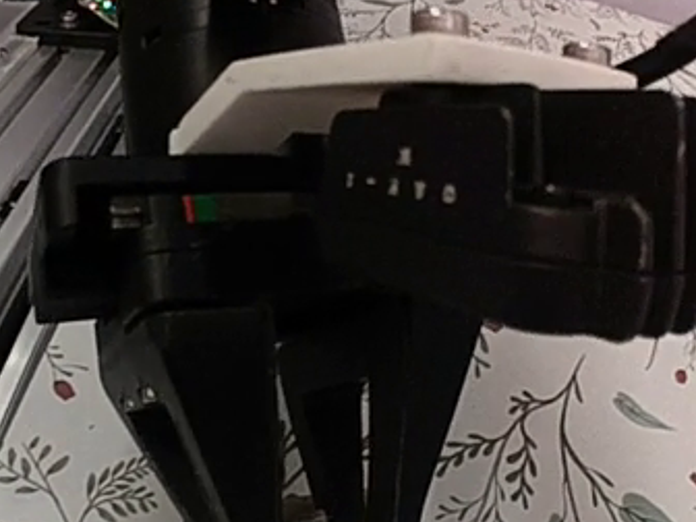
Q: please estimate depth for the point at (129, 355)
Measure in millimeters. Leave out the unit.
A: 132
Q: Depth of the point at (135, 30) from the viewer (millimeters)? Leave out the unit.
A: 153
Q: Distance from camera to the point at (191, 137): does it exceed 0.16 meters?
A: No
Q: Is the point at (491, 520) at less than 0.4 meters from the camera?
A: Yes
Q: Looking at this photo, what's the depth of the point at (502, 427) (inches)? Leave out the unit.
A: 9
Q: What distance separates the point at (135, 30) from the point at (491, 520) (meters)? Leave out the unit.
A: 0.17
